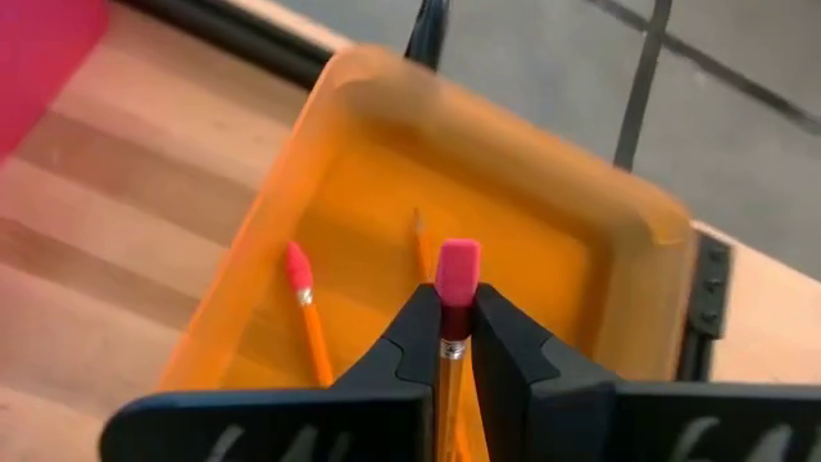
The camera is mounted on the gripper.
Work out which of the red eraser at (457, 268) and the orange pencil at (298, 265) is closer to the camera.
the red eraser

